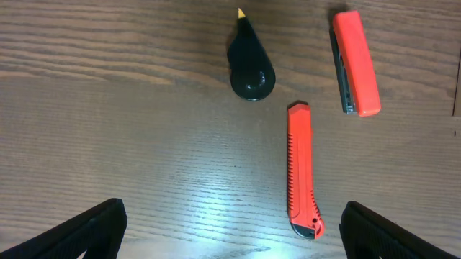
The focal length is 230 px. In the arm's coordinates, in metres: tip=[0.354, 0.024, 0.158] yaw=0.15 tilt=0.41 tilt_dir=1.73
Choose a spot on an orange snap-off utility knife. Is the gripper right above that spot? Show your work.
Orange snap-off utility knife: pixel (306, 220)
Going straight down, the gripper lands at: (231, 152)
Gap right in the picture: about 0.082 m
Gap up in the picture: about -0.072 m
Picture right, in the arm's axes = (cos(yaw), sin(yaw)) = (cos(0.15), sin(0.15)) = (0.989, 0.149)
Picture up, in the arm's axes = (-sin(yaw), cos(yaw)) = (-0.149, 0.989)
Move = gap right * picture right + gap up * picture up = 0.082 * (0.989, 0.149) + (-0.072) * (-0.149, 0.989) = (0.092, -0.059) m
Target = tip + move = (0.354, 0.024) + (0.092, -0.059) = (0.446, -0.035) m
Distance to move = sqrt(0.092^2 + (-0.059)^2) = 0.109 m
Lined up (within 0.02 m)? 0.109 >= 0.02, so no
